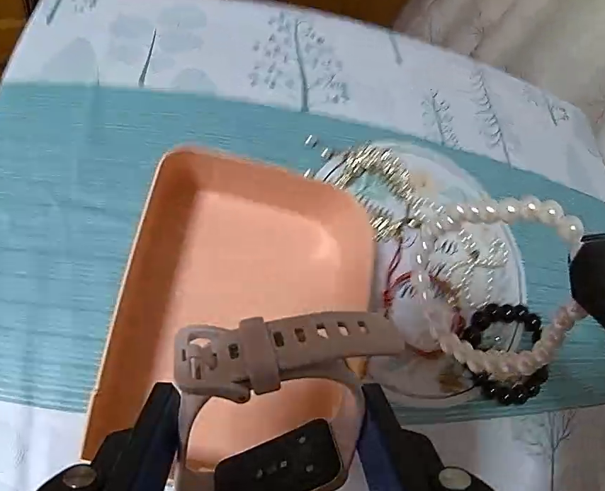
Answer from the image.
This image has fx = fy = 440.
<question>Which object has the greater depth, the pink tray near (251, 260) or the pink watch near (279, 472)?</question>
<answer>pink tray</answer>
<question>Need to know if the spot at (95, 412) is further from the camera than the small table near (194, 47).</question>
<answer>No.</answer>
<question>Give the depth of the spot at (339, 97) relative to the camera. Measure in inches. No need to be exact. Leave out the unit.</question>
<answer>14</answer>
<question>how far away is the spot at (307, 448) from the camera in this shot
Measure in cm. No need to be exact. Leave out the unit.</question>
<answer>12</answer>
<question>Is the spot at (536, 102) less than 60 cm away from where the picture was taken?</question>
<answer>Yes.</answer>
